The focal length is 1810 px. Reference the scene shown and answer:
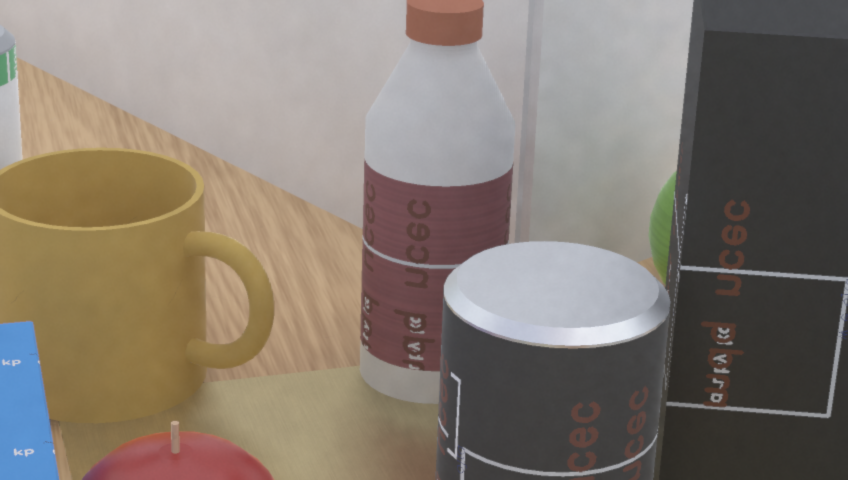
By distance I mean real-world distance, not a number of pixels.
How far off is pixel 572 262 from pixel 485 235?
11.4cm

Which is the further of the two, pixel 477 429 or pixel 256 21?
pixel 256 21

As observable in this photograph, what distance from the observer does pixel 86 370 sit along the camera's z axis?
70.4cm

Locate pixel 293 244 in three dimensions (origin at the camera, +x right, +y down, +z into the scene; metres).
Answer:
(-0.064, 0.002, 0.884)

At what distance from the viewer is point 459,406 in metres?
0.584

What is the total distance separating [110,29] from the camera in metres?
1.038

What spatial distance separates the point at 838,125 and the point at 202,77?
1.545 ft

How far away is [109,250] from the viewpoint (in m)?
0.685

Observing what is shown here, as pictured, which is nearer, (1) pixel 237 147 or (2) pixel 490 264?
(2) pixel 490 264

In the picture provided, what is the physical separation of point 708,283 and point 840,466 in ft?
0.280

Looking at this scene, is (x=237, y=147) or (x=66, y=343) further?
(x=237, y=147)

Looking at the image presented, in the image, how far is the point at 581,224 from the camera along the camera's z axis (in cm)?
84.0

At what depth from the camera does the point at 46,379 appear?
0.709 meters

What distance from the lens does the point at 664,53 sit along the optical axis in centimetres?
84.0

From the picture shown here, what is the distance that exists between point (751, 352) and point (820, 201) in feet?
0.196

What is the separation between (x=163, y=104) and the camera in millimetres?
1015

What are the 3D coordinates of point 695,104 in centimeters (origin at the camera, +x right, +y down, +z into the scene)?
(8.9, -4.5, 59.4)
